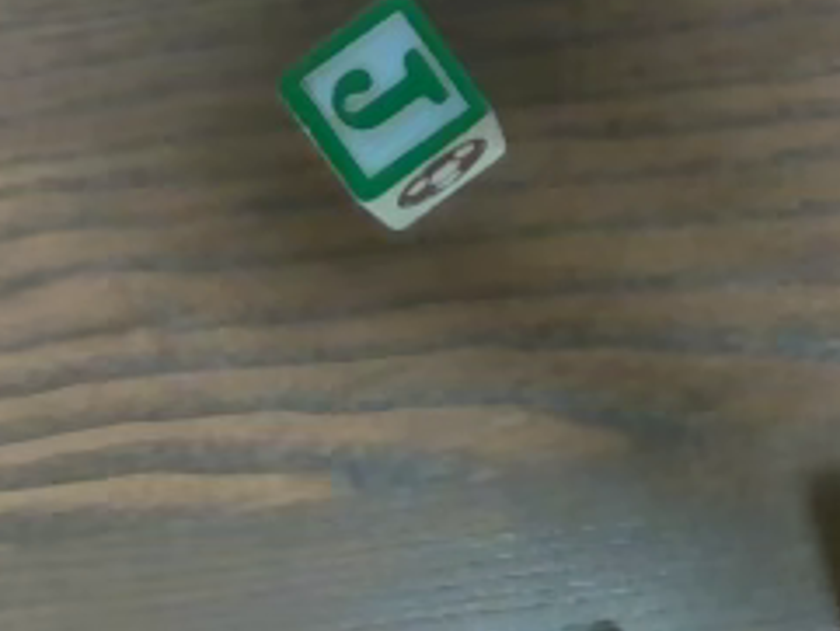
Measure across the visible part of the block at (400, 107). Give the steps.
Physical span: about 2.9 cm
Opposite edges: (329, 160), (459, 65)
Apparent span = sqrt((459 - 329)^2 + (160 - 65)^2) = 161 px
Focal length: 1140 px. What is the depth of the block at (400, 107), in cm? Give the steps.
Depth = focal length * physical span / apparent span = 1140 * 2.9 / 161 = 20.5 cm
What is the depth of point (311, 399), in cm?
23.6
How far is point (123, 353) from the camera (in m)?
0.238
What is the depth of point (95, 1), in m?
0.241
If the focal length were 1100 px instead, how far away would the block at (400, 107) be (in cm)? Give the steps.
Depth = focal length * physical span / apparent span = 1100 * 2.9 / 161 = 19.8 cm
